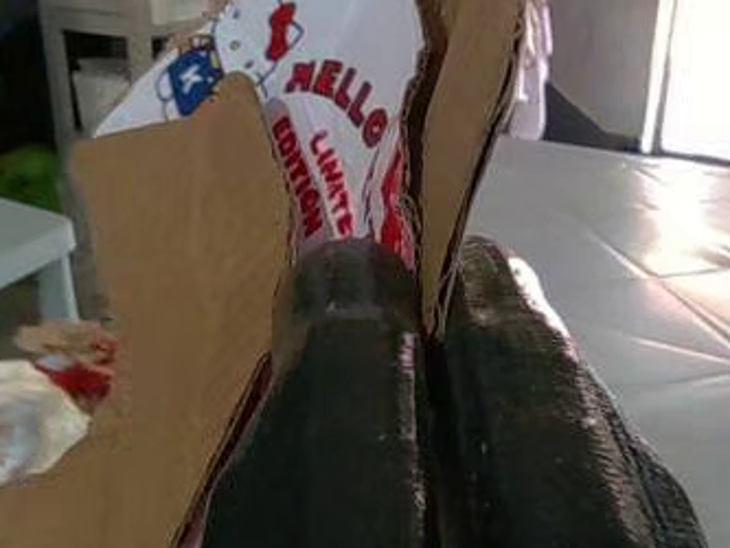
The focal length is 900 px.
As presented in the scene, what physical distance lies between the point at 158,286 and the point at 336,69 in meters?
0.056

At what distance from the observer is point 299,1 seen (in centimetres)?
15.6

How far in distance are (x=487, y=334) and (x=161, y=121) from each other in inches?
4.85

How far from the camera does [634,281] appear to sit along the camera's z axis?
1.811 feet

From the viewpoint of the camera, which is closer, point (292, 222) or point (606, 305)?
point (292, 222)

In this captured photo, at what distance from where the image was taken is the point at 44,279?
1323 mm

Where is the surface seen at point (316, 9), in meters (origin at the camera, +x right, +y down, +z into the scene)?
(-0.009, -0.046, 0.152)

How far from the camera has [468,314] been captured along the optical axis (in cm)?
8.1

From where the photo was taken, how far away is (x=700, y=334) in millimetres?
490

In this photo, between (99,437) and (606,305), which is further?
(606,305)

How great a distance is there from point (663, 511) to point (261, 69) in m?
0.118

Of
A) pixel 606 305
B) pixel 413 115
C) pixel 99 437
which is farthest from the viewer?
pixel 606 305

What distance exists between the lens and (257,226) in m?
0.149

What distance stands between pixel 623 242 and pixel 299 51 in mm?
498

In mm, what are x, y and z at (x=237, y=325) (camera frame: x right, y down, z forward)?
(-21, 8, 147)

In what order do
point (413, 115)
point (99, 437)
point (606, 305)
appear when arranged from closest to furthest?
point (413, 115), point (99, 437), point (606, 305)

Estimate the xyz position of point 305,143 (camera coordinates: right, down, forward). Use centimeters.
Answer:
(-1.0, -2.2, 14.6)

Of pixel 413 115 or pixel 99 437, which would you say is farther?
pixel 99 437

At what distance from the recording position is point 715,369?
0.455 m

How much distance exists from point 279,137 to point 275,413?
0.091m

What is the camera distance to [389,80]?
0.132 metres

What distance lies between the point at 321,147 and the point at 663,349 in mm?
373

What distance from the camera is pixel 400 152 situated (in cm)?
12.6
